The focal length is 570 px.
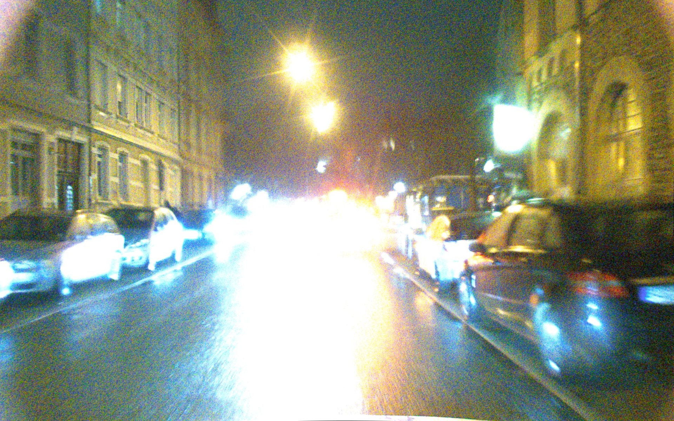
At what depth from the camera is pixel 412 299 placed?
9.76 meters

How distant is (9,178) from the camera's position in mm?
16102

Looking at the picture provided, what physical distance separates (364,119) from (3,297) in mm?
56171

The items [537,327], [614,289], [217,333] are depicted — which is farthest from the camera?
[217,333]

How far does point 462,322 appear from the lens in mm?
7829

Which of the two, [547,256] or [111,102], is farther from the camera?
[111,102]

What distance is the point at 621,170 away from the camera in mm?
12448

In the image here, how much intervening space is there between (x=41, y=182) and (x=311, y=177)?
143ft

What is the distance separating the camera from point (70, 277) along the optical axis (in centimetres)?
1013

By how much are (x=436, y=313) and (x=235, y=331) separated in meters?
3.06

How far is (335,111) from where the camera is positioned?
63.8 metres

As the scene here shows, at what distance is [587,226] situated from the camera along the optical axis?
15.5 ft

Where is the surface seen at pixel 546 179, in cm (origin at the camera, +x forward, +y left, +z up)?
(1577, -568, 73)

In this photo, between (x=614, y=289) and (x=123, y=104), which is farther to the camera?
(x=123, y=104)

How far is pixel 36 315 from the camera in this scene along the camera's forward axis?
8.33 metres

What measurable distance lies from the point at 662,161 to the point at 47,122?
17.4 metres

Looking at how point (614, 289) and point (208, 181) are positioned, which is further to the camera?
point (208, 181)

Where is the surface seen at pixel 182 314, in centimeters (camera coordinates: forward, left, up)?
(822, 233, -149)

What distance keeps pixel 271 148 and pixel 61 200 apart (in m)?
43.1

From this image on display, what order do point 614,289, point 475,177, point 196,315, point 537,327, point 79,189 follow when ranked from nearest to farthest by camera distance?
point 614,289
point 537,327
point 196,315
point 79,189
point 475,177

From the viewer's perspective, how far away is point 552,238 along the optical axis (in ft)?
17.0

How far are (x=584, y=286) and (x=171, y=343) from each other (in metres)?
4.55

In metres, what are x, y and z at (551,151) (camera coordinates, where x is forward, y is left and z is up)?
(15.69, -5.78, 1.48)
